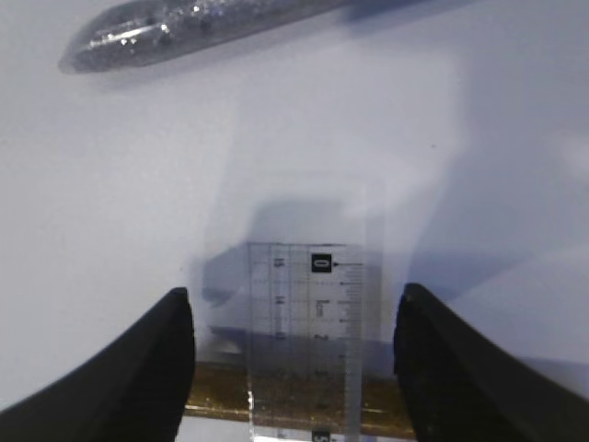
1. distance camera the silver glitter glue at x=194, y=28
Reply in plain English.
105 millimeters, roughly.
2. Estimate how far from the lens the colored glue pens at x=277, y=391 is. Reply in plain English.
Approximately 125 millimeters.
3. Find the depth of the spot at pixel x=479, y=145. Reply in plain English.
116 millimeters.
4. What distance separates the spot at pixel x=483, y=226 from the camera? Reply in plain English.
Maybe 120 millimeters.
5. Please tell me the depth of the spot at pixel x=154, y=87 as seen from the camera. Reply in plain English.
Maybe 121 millimeters.
